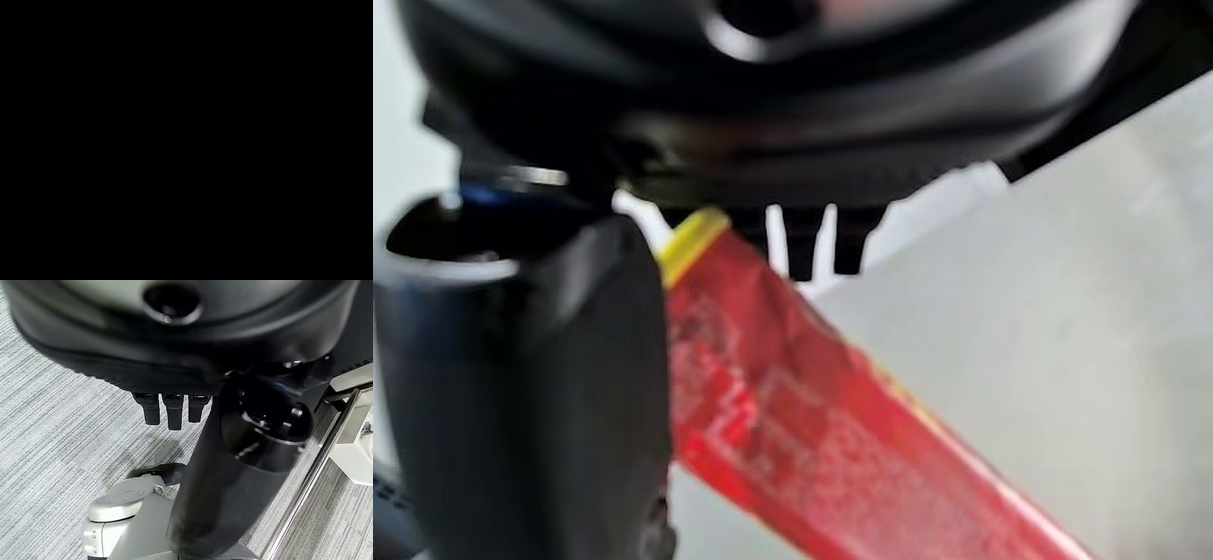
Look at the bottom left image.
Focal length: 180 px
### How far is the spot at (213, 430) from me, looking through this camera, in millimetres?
Approximately 74 mm.

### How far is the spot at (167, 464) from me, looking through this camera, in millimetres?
Approximately 575 mm.

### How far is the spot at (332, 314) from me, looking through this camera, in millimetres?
Approximately 48 mm.

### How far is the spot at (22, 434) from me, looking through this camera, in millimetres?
Approximately 495 mm.

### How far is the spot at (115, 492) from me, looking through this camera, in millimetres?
Approximately 307 mm.

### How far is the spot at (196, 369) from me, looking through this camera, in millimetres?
Approximately 61 mm.

